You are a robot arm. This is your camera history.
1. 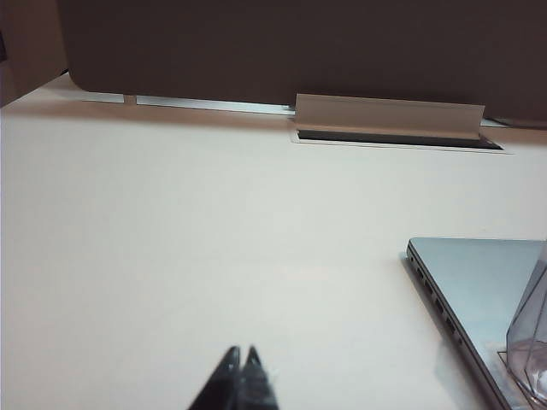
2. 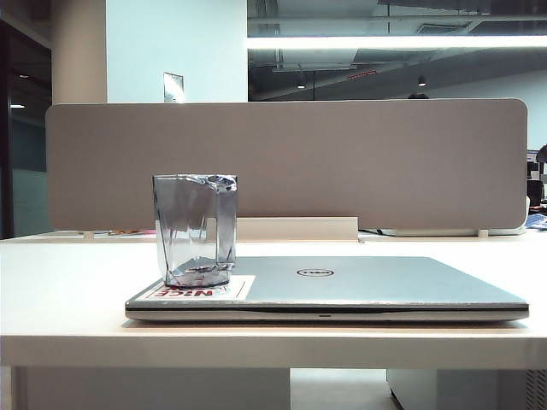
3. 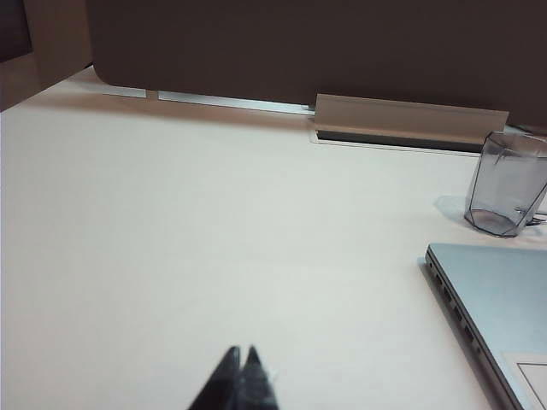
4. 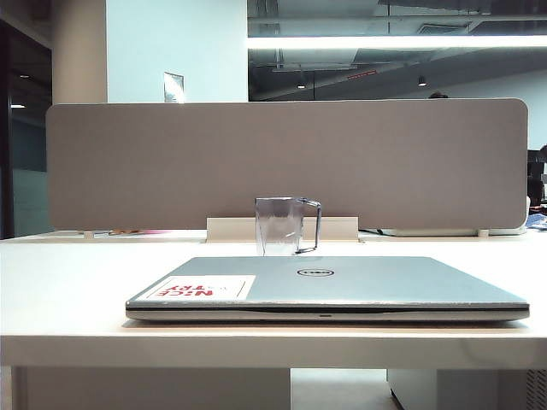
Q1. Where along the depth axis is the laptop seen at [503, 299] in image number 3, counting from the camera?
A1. The laptop seen at [503, 299] in image number 3 sits 32.4 cm from the camera.

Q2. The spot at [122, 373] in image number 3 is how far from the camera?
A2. The spot at [122, 373] in image number 3 has a depth from the camera of 25.2 cm.

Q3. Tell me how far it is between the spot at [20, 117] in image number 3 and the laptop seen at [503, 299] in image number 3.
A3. The distance of the spot at [20, 117] in image number 3 from the laptop seen at [503, 299] in image number 3 is about 69.9 cm.

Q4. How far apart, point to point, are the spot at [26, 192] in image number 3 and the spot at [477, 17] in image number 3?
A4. The direct distance between the spot at [26, 192] in image number 3 and the spot at [477, 17] in image number 3 works out to 73.7 cm.

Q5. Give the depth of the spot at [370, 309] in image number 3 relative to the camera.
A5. In camera coordinates, the spot at [370, 309] in image number 3 has a depth of 32.6 cm.

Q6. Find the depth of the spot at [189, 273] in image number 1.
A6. Along the camera's viewing axis, the spot at [189, 273] in image number 1 is 34.6 cm out.

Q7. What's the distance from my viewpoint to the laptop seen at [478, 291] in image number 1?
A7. The depth of the laptop seen at [478, 291] in image number 1 is 32.7 cm.

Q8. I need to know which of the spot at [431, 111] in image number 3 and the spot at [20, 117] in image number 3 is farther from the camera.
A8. Of the spot at [431, 111] in image number 3 and the spot at [20, 117] in image number 3, the more remote from the camera is the spot at [431, 111] in image number 3.

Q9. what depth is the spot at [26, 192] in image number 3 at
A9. The scene depth at the spot at [26, 192] in image number 3 is 42.9 cm.

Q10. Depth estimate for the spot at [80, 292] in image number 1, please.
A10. The z-distance from the camera to the spot at [80, 292] in image number 1 is 31.4 cm.

